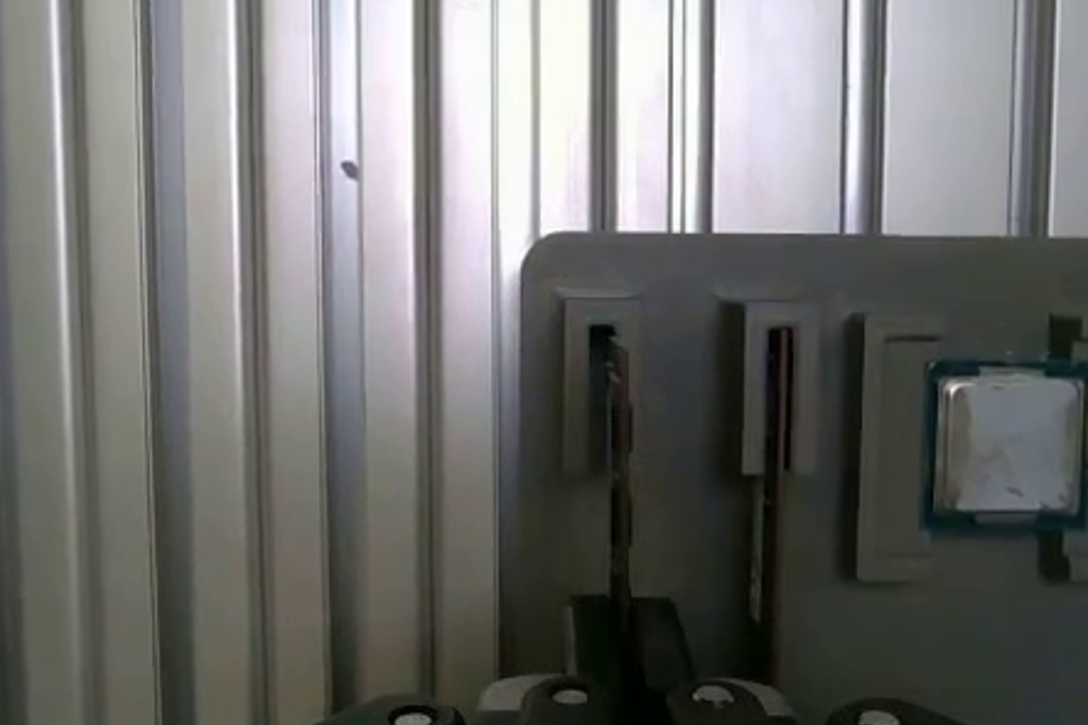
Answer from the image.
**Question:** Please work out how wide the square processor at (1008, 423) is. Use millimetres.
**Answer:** approximately 34 mm

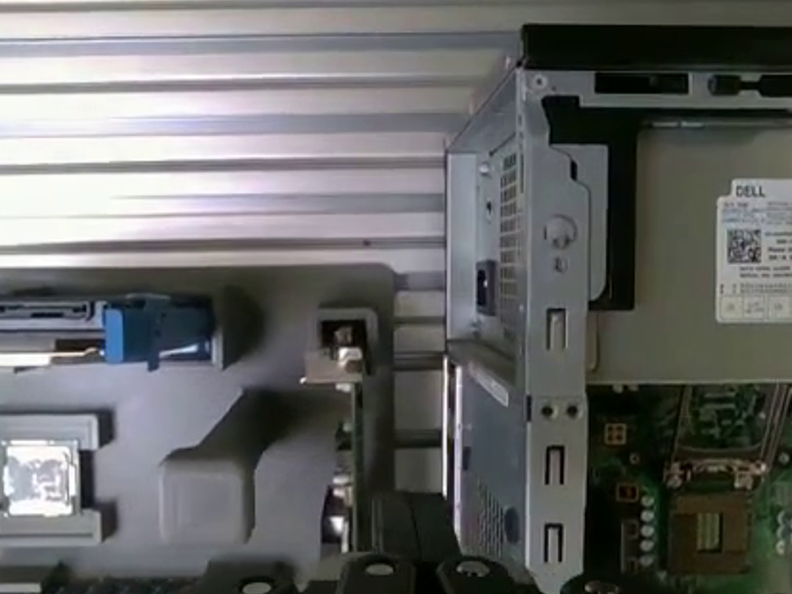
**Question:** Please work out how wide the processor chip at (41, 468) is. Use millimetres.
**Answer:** approximately 35 mm

